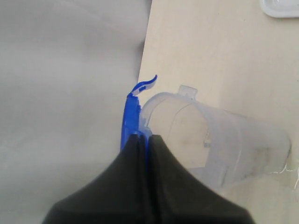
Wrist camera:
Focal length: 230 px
What's the camera's distance to the spot at pixel (264, 83)? In m, please.
0.29
Tell me the distance between the camera and the spot at pixel (62, 38). In m, please.
0.37
Which is further off, the spot at pixel (94, 198) or the spot at pixel (18, 40)?
spot at pixel (18, 40)
Depth of the spot at pixel (65, 186) minus depth of the spot at pixel (41, 25)? In m, please.
0.05
camera to the spot at pixel (50, 52) distance pls
In m, please.
0.36
